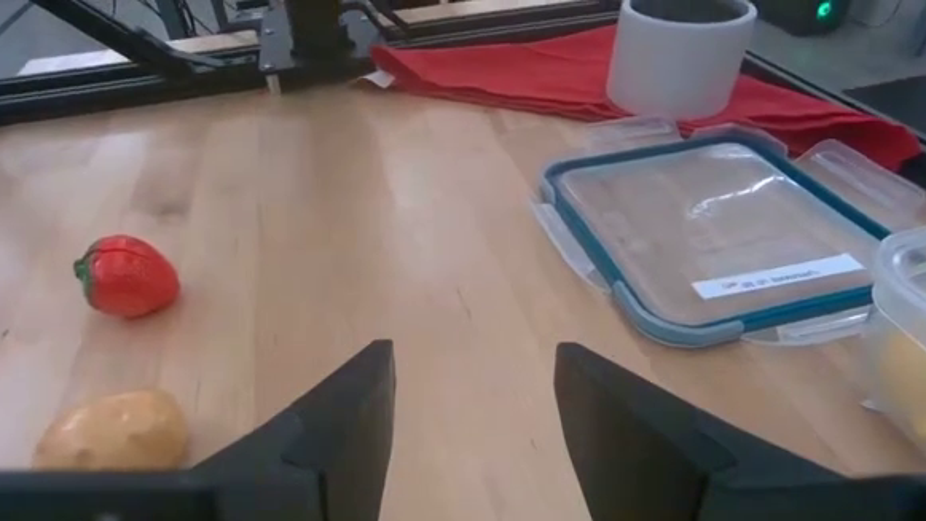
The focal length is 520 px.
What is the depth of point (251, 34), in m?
0.61
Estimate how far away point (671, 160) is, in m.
0.37
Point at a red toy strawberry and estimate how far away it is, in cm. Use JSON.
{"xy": [126, 276], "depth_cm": 27.3}
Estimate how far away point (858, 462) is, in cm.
20.5
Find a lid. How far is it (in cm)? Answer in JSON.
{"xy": [725, 247], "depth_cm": 29.8}
